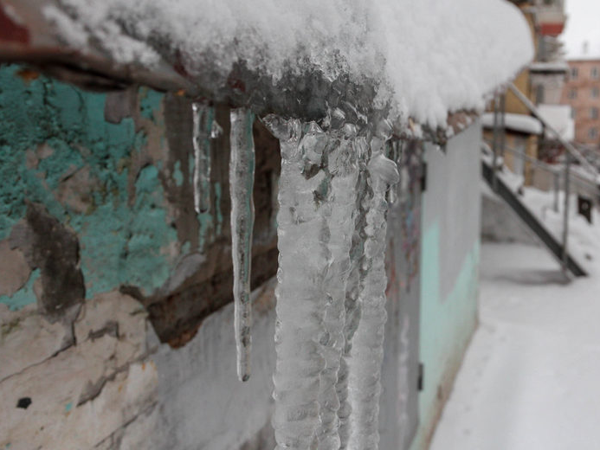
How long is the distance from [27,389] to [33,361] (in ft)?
0.16

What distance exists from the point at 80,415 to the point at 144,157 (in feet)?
1.70

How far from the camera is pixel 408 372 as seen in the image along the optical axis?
3268 mm

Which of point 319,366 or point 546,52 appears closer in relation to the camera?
point 319,366

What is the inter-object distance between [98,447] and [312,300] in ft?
1.70

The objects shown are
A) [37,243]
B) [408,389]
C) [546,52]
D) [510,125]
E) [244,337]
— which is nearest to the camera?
[37,243]

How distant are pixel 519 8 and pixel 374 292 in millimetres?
11851

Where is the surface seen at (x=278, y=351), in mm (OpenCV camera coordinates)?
(-42, 248, 1116)

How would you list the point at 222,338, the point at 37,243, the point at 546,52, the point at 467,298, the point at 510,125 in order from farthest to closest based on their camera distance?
the point at 546,52, the point at 510,125, the point at 467,298, the point at 222,338, the point at 37,243

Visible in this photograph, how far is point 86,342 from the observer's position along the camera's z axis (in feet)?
3.63

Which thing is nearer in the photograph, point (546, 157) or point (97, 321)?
point (97, 321)

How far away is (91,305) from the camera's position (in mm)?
1111

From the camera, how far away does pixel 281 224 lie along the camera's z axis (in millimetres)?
1071

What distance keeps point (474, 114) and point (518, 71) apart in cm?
194

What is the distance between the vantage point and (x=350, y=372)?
1395 mm

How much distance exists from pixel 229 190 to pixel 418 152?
7.26 feet

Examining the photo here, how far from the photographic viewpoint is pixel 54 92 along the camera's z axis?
101 centimetres

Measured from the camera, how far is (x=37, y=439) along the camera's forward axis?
101cm

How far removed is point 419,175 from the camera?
11.7ft

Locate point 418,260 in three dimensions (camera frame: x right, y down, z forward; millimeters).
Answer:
(745, 226, 3551)

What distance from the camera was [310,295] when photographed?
1.08m

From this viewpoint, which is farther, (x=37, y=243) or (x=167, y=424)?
(x=167, y=424)

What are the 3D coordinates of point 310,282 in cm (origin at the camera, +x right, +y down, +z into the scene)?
(2, 11, 107)
